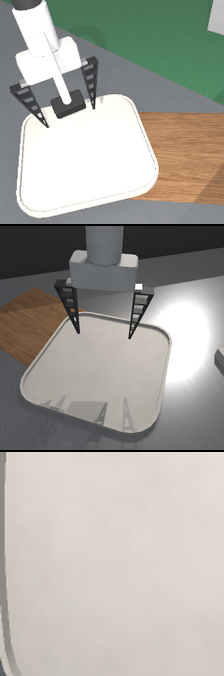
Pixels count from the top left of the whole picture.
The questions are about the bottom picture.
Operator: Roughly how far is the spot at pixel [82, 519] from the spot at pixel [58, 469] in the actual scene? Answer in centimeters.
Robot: 3.1
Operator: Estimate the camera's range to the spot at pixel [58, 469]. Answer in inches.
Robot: 9.0
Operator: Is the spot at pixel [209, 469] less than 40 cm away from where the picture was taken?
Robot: yep
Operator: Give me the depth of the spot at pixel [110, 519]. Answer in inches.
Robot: 8.9
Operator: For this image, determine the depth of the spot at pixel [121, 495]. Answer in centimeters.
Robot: 22.0
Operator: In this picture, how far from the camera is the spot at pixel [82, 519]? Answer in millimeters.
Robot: 234
